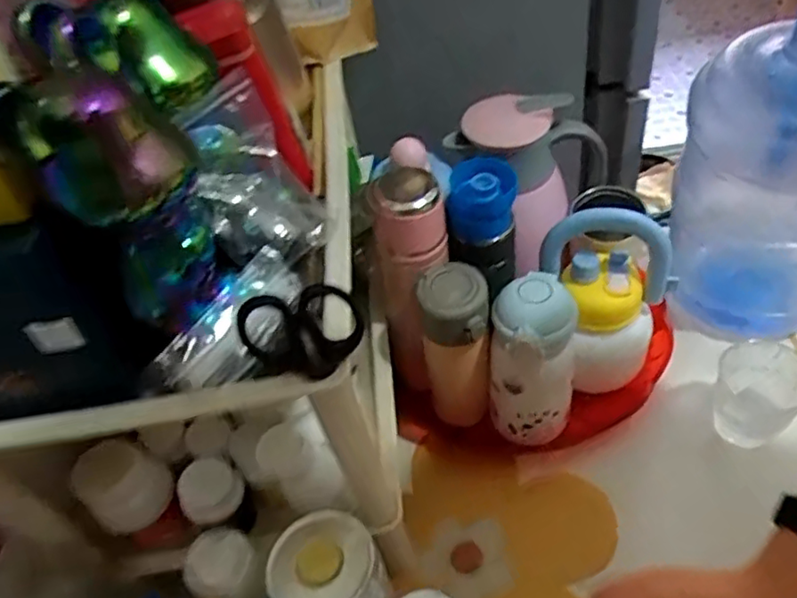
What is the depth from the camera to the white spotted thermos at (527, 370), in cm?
59.0
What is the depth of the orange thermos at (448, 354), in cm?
59.2
